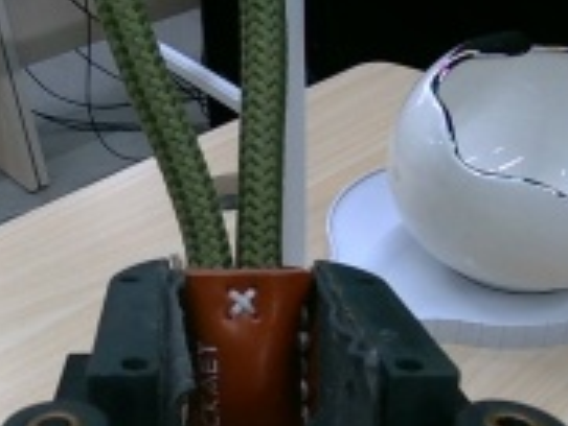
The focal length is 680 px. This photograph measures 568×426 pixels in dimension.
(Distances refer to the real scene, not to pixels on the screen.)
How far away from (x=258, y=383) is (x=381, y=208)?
328mm

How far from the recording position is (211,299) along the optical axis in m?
0.10

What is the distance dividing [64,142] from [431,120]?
2.02 m

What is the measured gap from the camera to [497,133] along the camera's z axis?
0.38 m

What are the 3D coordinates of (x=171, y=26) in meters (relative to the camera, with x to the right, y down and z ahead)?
(-0.342, -0.555, 2.055)

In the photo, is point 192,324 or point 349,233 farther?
point 349,233

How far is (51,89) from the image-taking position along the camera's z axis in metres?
2.34

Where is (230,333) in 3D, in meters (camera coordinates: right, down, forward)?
(-0.008, 0.018, 0.098)

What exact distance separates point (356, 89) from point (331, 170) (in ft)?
0.46

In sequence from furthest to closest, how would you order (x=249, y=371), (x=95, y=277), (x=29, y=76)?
(x=29, y=76) > (x=95, y=277) > (x=249, y=371)

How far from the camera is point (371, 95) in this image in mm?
589

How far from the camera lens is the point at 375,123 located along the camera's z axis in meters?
0.55

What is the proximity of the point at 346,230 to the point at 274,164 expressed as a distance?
11.47 inches

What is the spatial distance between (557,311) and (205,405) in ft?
0.92

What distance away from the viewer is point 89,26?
1.83 m

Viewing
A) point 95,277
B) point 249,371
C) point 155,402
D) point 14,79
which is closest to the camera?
point 155,402

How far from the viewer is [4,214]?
1.86 m

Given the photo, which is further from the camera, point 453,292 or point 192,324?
point 453,292

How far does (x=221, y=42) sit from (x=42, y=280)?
130.4cm

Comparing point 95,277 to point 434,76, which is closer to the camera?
point 434,76

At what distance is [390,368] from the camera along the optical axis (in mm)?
78

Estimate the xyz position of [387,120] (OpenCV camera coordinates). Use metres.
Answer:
(0.077, -0.070, 0.547)

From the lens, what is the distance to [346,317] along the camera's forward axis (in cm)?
9.0
